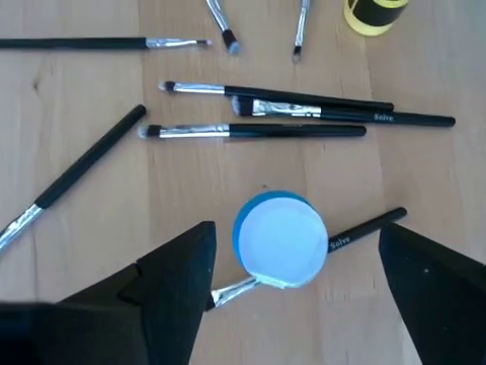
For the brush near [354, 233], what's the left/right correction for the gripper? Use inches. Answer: I need to move sideways to line up with the brush near [354, 233], and the move is 1.5 in to the right.
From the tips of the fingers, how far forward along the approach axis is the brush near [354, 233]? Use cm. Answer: The remaining forward travel before the fingers are even with the brush near [354, 233] is 7.4 cm.
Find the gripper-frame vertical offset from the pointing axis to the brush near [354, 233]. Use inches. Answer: For the arm to point straight at the brush near [354, 233], its up/down shift in the end effector's frame is 1.6 in down.
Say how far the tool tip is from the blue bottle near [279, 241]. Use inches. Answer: Measured at the fingertips, my distance to the blue bottle near [279, 241] is 0.6 in.
